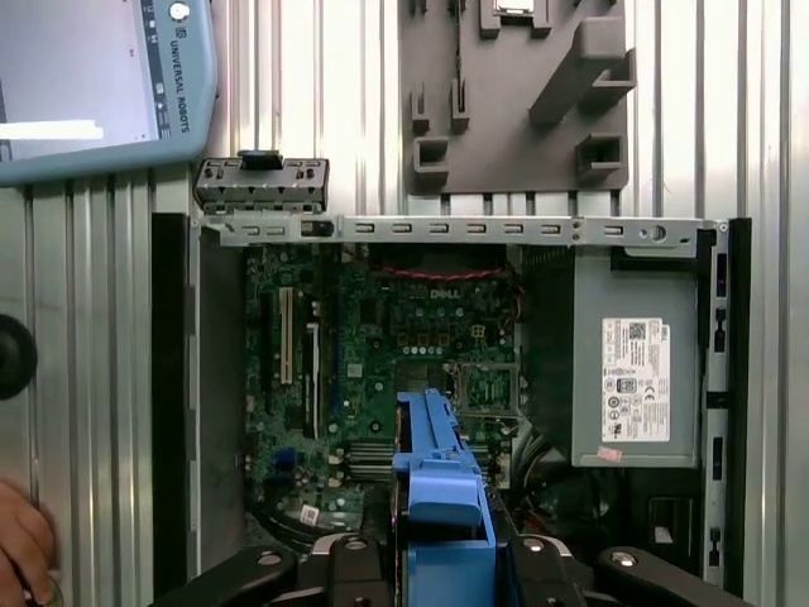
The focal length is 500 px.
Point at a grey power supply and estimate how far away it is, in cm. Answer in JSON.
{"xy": [632, 368], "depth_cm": 31.0}
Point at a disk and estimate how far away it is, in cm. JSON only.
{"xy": [443, 487], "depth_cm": 12.5}
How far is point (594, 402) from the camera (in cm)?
31.1
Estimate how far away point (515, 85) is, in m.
0.46
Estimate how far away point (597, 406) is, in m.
0.31
